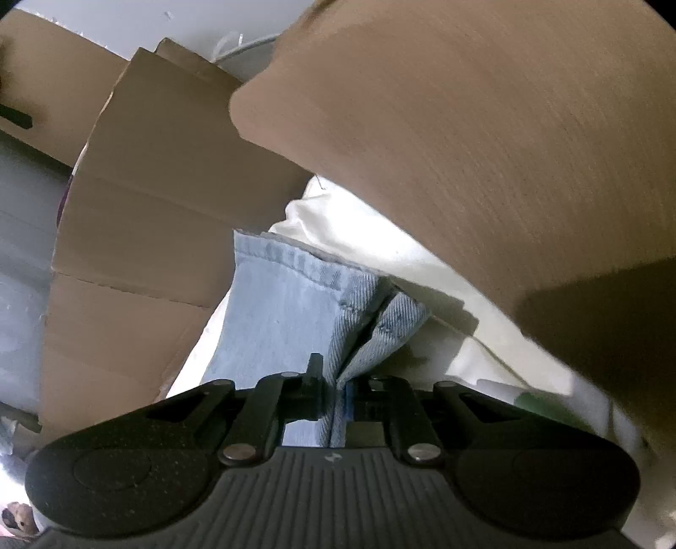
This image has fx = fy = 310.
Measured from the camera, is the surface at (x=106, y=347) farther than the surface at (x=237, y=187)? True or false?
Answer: true
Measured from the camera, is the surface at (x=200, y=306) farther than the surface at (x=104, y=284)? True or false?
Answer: true
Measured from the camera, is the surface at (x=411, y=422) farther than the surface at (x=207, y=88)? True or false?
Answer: false
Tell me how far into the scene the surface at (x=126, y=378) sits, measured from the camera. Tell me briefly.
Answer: Estimated at 44.3 cm.
